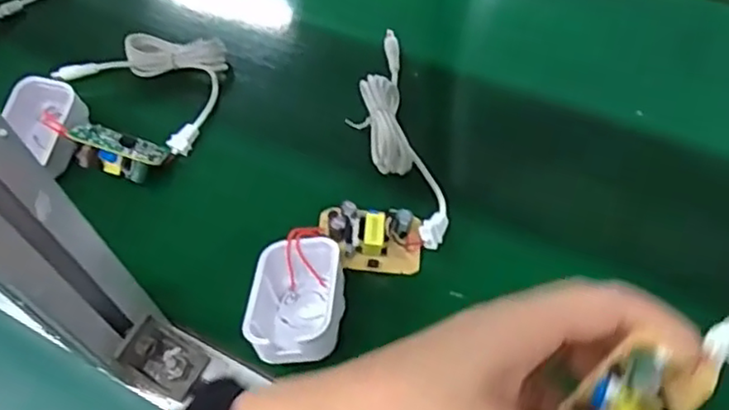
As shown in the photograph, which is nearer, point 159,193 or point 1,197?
point 1,197

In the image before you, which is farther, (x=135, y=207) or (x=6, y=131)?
(x=135, y=207)

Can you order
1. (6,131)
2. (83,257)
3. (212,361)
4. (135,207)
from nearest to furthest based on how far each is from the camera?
(6,131), (83,257), (212,361), (135,207)

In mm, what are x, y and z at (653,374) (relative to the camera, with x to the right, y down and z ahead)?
(110, 65, 251)

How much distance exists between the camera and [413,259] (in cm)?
38.9

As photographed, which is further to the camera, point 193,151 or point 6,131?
point 193,151

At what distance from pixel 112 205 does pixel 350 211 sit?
0.172 m

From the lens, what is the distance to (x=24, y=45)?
1.920 ft

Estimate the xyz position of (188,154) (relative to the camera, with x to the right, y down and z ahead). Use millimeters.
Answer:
(-123, -35, 465)

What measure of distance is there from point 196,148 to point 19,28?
251 mm

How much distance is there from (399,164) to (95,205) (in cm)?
20.6

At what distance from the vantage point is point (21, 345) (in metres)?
0.506

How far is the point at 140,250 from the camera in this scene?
45.2 centimetres

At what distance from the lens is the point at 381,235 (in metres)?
0.379

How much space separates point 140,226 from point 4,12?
0.877 feet

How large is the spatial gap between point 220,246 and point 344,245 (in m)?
0.135

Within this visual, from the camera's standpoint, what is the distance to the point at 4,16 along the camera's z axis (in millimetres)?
571

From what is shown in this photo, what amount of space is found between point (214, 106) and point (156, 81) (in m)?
0.067

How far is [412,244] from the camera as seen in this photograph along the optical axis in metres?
0.390

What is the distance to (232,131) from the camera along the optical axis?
1.598ft

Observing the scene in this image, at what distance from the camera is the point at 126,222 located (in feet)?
1.473

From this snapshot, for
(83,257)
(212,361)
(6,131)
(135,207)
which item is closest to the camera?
(6,131)

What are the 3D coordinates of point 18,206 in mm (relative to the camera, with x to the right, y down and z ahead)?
(-133, 0, 254)
